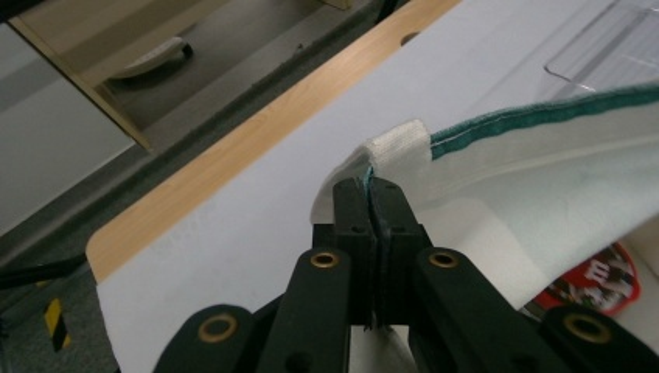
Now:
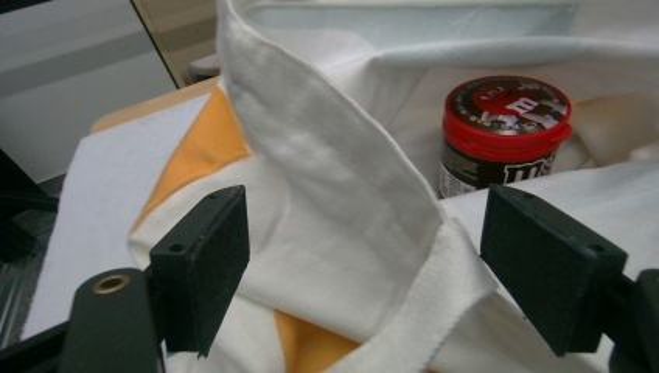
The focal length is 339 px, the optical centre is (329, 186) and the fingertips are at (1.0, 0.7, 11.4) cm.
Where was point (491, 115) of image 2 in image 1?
[578, 289]
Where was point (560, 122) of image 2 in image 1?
[633, 285]
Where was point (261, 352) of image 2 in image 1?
out of view
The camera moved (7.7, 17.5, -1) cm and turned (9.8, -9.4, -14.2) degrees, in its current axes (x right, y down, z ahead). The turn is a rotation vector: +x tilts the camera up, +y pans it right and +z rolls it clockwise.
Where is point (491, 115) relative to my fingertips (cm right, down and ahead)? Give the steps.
Match in image 1: (578, 289)
Lens distortion: small
Without the rotation = (578, 289) rotated by (-9.8, 9.4, 14.2) degrees = (655, 462)
Disparity in y = 462 - 115 = 347 px
Pixels from centre = 462 - 186 = 276 px
Depth = (focal length * move down - pixels from centre * move ahead) / disparity = (339 * 17.5 - 276 * (-1)) / 347 = (5932.5 - (-276)) / 347 = 6208.5 / 347 = 17.9 cm
Right of the camera = (x - centre x) * depth / focal length = (491 - 329) * 17.9 / 339 = 8.6 cm
Down from the camera = (y - centre y) * depth / focal length = (115 - 186) * 17.9 / 339 = -3.7 cm
From the fingertips = (right, down, depth) - fingertips = (8.6, -3.7, 17.9) - (1.0, 0.7, 11.4) = (7.6, -4.4, 6.5) cm
If I closed now, would that point be between the fingertips? no
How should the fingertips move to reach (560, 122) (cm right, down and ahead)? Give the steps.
Match in image 1: (633, 285)
Lens distortion: small
Without the rotation = (633, 285) rotated by (-9.8, 9.4, 14.2) degrees = (737, 483)
Disparity in y = 483 - 122 = 361 px
Pixels from centre = 483 - 186 = 297 px
Depth = (focal length * move down - pixels from centre * move ahead) / disparity = (339 * 17.5 - 297 * (-1)) / 361 = (5932.5 - (-297)) / 361 = 6229.5 / 361 = 17.3 cm
Right of the camera = (x - centre x) * depth / focal length = (560 - 329) * 17.3 / 339 = 11.8 cm
Down from the camera = (y - centre y) * depth / focal length = (122 - 186) * 17.3 / 339 = -3.3 cm
From the fingertips = (right, down, depth) - fingertips = (11.8, -3.3, 17.3) - (1.0, 0.7, 11.4) = (10.8, -4.0, 5.9) cm
If I closed now, would that point be between the fingertips? no
